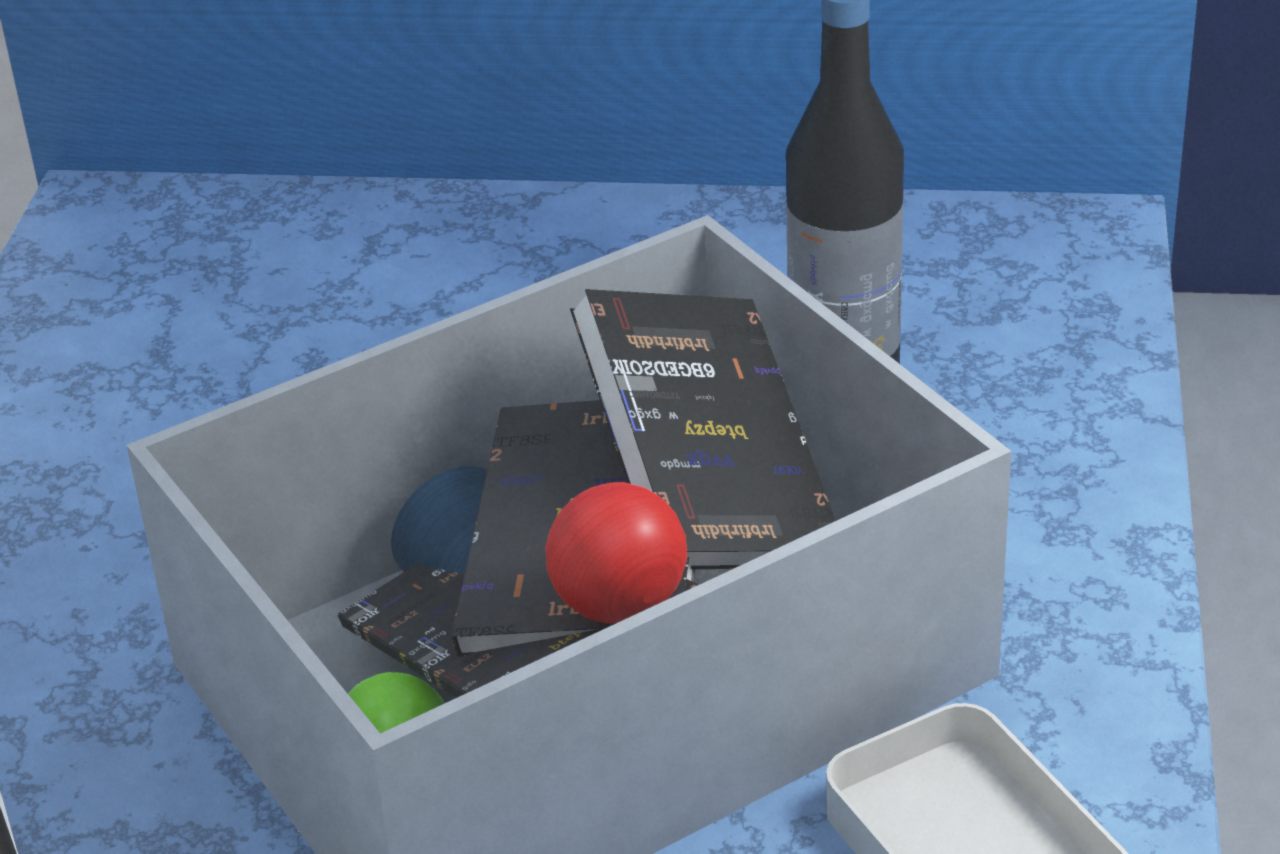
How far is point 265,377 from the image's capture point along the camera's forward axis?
69.76 inches

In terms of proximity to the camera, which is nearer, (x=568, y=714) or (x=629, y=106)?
(x=568, y=714)

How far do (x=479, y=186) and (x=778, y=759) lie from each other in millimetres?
688

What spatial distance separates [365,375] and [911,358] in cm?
43.6

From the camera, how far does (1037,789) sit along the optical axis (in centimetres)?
140.6

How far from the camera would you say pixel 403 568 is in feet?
5.085

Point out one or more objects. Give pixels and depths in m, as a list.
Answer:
- bottle (847,187): 1.592 m

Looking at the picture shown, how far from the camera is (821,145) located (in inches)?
62.58

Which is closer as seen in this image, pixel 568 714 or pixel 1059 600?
pixel 568 714

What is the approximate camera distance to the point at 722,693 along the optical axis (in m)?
1.361

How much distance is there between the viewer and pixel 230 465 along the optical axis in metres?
1.476

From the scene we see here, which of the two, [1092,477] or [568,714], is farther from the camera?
[1092,477]

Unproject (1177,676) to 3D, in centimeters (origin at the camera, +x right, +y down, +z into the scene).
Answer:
(31.8, 14.8, 149.0)

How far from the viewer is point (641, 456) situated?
4.661 ft

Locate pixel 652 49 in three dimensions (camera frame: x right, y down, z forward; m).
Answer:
(0.009, -0.281, 1.878)

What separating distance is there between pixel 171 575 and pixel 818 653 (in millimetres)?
378

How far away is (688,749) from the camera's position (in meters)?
1.369

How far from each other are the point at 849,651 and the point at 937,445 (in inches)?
5.22
